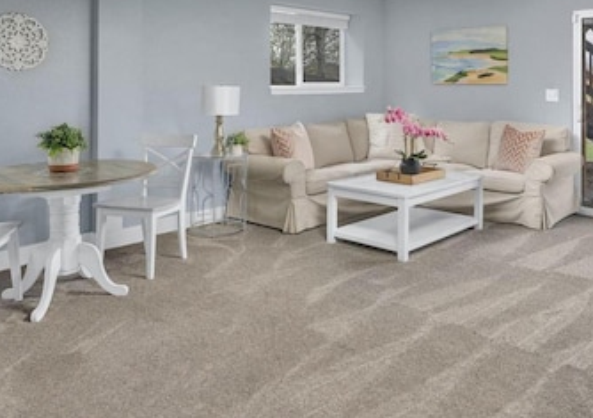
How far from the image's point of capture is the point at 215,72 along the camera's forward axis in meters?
5.86

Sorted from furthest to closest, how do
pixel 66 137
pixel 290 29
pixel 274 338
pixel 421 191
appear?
pixel 290 29
pixel 421 191
pixel 66 137
pixel 274 338

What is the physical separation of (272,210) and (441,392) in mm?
3170

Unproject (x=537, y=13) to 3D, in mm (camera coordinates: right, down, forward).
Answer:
(2411, -1958, 6097)

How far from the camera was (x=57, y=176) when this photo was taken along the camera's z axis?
12.5 feet

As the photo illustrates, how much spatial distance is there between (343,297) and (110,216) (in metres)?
1.91

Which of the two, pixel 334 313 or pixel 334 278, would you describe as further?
pixel 334 278

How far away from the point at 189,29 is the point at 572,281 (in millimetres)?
3777

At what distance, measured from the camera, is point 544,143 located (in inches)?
233

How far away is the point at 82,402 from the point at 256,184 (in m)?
3.27

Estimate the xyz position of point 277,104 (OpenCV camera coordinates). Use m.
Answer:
(-0.18, -1.07, 6.46)

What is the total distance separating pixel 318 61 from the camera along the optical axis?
7.13 m

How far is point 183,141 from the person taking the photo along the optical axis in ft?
16.3

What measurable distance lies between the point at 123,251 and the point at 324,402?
2948mm

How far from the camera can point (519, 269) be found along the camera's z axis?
14.1ft

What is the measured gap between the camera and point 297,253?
4.85m

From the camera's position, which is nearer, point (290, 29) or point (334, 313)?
point (334, 313)

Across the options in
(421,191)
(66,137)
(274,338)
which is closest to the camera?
(274,338)

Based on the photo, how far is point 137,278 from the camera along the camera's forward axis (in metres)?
4.35

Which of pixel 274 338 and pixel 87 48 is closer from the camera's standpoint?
pixel 274 338

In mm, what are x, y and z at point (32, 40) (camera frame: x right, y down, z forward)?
(-1859, -1204, 4621)

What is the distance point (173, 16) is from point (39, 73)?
4.26 feet

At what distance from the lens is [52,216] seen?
398 centimetres
